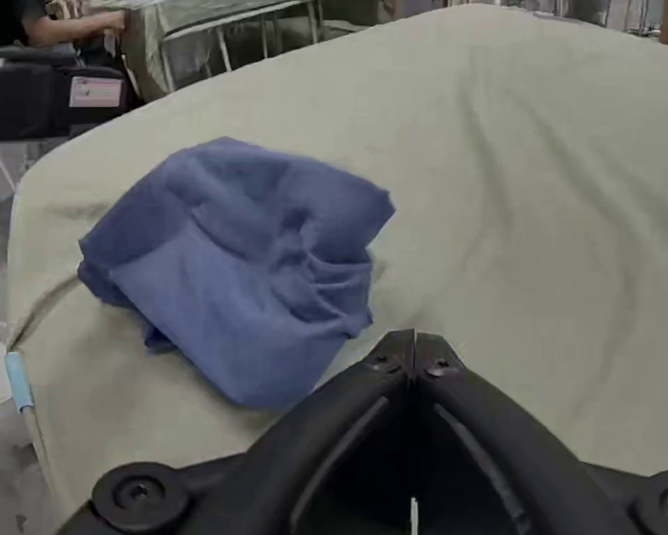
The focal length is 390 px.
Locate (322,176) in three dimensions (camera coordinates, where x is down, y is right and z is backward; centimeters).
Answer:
(-4.9, -0.7, -21.3)

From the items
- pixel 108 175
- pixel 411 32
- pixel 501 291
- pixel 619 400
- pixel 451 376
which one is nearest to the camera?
pixel 451 376

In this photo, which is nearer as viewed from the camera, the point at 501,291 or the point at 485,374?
the point at 485,374

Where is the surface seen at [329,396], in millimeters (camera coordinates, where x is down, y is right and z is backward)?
(27, -2, -82)

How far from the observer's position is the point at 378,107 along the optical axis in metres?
0.460

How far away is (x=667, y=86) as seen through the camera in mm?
417

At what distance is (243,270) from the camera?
225 mm

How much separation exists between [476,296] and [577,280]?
0.244 ft

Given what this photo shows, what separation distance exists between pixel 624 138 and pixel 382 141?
280mm

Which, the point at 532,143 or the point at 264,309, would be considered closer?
the point at 264,309

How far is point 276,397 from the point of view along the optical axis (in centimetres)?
20.7

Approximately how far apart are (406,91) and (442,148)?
0.158m

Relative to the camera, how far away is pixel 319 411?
79 millimetres

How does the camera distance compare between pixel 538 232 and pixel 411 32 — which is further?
pixel 411 32

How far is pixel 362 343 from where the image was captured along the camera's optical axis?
0.243 meters

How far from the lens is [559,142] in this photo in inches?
13.87

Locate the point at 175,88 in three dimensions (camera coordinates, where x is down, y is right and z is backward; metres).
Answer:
(-0.610, -0.614, -1.299)

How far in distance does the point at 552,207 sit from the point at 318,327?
0.219 m

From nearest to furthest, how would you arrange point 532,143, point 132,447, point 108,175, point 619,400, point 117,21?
point 619,400
point 132,447
point 532,143
point 108,175
point 117,21

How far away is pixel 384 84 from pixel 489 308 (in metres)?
0.394

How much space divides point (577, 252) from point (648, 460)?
0.526 ft

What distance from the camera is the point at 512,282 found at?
251 millimetres

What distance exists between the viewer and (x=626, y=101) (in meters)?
0.398
